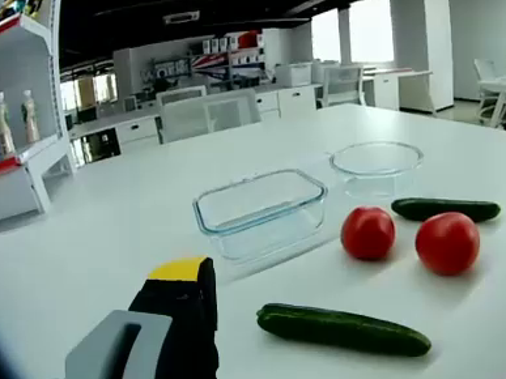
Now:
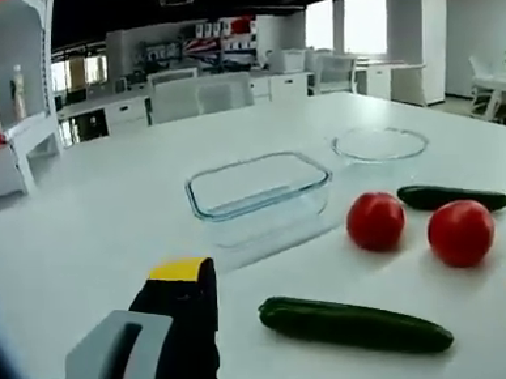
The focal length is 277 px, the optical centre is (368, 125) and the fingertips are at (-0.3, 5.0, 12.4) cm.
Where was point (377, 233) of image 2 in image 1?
[368, 245]
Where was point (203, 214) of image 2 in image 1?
[209, 230]
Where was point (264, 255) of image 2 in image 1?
[265, 267]
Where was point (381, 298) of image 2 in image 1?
[370, 305]
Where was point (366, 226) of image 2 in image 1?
[358, 239]
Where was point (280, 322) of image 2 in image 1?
[276, 326]
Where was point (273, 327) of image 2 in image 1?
[270, 331]
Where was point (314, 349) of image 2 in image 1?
[308, 352]
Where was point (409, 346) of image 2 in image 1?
[392, 350]
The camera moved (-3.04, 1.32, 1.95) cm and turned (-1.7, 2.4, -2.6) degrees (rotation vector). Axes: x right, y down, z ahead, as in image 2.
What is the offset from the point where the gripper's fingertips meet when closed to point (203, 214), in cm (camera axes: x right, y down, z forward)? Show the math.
Match in image 1: (209, 230)
Lens distortion: too large to triangulate
Estimated depth ≈ 27.0 cm
Right of the camera ≈ -19.4 cm
Down from the camera ≈ 10.4 cm
Offset = (right, down, depth) - fingertips = (-19.4, 10.4, 27.0) - (-0.3, 5.0, 12.4) = (-19.1, 5.4, 14.6) cm
Between the fingers? no
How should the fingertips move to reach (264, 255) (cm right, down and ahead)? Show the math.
Match in image 1: (265, 267)
Lens distortion: too large to triangulate
Estimated depth ≈ 29.1 cm
Right of the camera ≈ -12.5 cm
Down from the camera ≈ 15.6 cm
Offset = (right, down, depth) - fingertips = (-12.5, 15.6, 29.1) - (-0.3, 5.0, 12.4) = (-12.2, 10.6, 16.7) cm
Between the fingers? no
